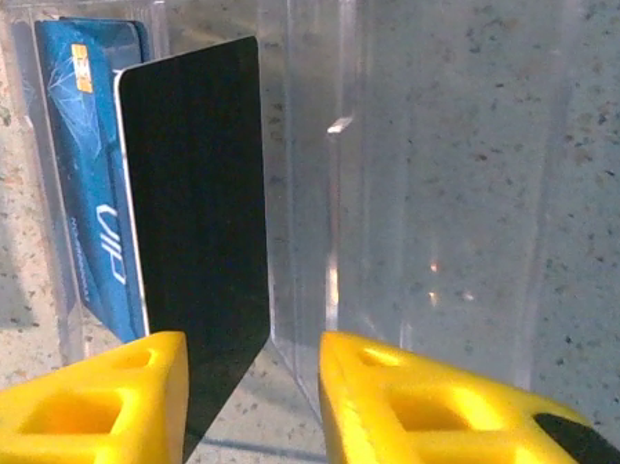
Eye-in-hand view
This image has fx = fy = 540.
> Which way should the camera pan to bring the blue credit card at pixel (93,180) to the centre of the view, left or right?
left
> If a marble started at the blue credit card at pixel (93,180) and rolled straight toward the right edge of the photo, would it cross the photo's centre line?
yes
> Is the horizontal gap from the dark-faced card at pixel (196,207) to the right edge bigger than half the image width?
yes
